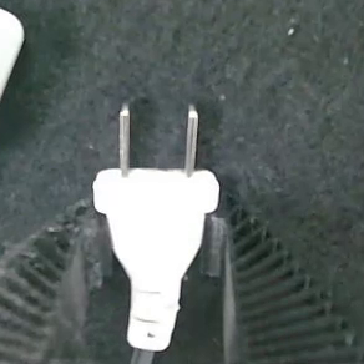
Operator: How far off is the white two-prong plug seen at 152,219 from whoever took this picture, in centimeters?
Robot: 11.4 centimeters
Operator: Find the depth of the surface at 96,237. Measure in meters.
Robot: 0.115 meters
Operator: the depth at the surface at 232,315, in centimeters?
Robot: 9.6 centimeters
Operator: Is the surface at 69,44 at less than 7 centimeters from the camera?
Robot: no
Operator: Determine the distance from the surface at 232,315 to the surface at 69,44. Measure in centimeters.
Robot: 5.8 centimeters
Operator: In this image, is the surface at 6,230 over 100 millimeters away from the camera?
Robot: yes
